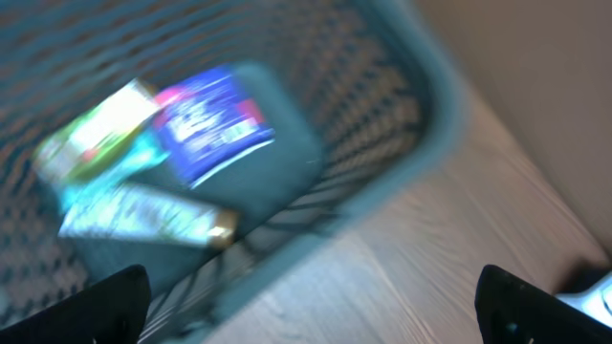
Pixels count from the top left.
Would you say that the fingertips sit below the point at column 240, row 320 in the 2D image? no
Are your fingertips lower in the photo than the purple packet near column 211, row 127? yes
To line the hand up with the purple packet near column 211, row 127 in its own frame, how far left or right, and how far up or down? left: 125 mm, then down: 53 mm
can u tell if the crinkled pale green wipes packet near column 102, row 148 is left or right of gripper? left
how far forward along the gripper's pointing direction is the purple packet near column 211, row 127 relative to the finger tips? about 319 mm
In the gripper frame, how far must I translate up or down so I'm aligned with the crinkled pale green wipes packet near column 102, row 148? down: 66 mm
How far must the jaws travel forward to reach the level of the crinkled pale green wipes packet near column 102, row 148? about 279 mm
